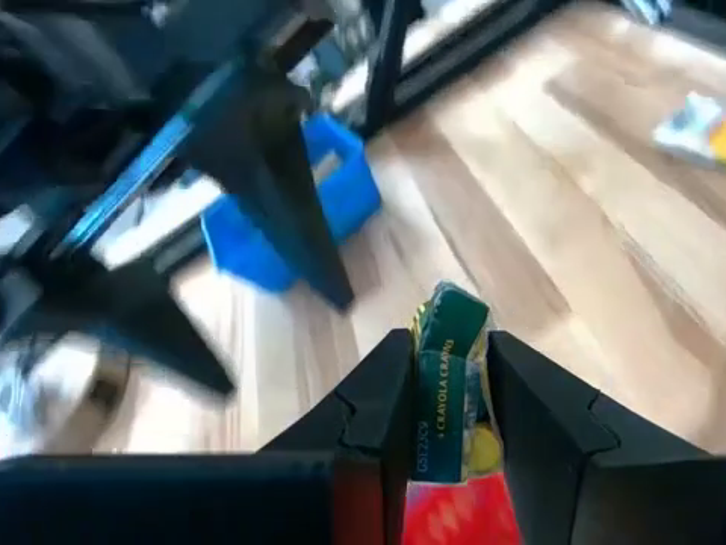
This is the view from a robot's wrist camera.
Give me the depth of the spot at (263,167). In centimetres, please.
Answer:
The spot at (263,167) sits about 15.3 cm away.
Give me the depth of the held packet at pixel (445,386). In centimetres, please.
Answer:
The held packet at pixel (445,386) sits about 9.0 cm away.
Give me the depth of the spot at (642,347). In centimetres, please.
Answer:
The spot at (642,347) sits about 22.8 cm away.
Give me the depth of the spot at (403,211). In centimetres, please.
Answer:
The spot at (403,211) sits about 40.9 cm away.
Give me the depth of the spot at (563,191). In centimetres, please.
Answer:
The spot at (563,191) sits about 32.0 cm away.
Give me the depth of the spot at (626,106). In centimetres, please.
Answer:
The spot at (626,106) sits about 33.3 cm away.
